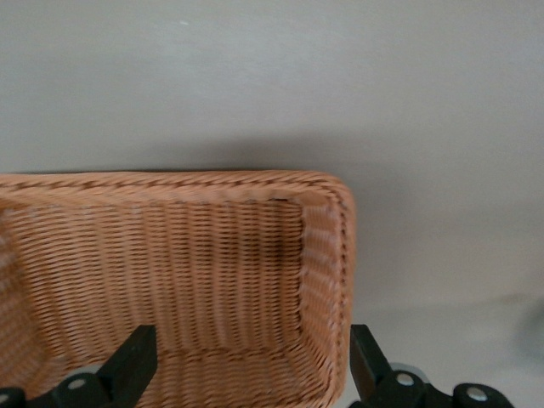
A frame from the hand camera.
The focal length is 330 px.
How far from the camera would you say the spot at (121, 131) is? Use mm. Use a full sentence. The spot at (121, 131) is at a depth of 291mm.
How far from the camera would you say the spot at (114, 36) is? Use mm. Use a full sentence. The spot at (114, 36) is at a depth of 269mm.
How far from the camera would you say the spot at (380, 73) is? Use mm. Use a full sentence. The spot at (380, 73) is at a depth of 290mm.
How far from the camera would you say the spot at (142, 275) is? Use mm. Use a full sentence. The spot at (142, 275) is at a depth of 326mm.
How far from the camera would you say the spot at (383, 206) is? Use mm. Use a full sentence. The spot at (383, 206) is at a depth of 328mm.
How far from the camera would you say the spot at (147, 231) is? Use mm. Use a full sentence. The spot at (147, 231) is at a depth of 312mm.
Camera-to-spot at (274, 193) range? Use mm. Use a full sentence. Measured from the camera, the spot at (274, 193) is 284mm away.
